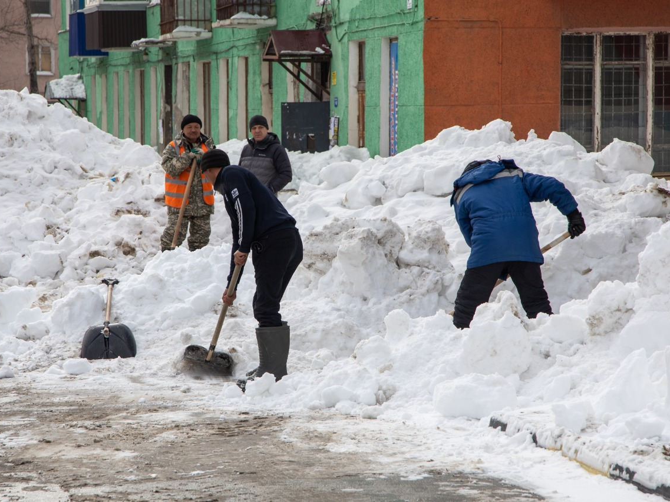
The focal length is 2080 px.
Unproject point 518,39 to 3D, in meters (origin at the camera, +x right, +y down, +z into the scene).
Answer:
(2.54, -2.93, 28.77)

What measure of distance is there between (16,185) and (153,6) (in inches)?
1047

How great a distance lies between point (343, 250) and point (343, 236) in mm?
812

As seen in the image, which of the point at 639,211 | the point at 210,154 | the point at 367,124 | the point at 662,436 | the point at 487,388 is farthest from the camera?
the point at 367,124

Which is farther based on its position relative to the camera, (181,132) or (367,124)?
(367,124)

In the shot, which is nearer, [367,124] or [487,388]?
[487,388]

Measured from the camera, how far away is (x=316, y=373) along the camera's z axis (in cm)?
1239

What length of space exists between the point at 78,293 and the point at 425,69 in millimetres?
13481

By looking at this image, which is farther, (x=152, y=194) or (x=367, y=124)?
(x=367, y=124)

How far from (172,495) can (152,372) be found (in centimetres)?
576

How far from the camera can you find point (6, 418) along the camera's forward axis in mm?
11482

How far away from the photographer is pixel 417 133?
29710mm

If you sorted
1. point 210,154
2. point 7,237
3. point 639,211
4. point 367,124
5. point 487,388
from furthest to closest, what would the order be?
point 367,124 > point 7,237 > point 639,211 > point 210,154 > point 487,388

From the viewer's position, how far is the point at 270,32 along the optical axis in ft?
120

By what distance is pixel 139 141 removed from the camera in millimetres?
59344

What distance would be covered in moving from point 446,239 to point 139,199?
800cm

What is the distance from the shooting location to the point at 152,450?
9.91 meters

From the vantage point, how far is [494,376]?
1082cm

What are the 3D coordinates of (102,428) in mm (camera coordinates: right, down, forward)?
(-1224, 933, 10931)

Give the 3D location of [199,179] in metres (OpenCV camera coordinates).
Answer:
(-1.27, -0.67, 19.49)

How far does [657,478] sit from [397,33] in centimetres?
2282

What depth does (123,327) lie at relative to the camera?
597 inches

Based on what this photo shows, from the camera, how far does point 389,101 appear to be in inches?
1265
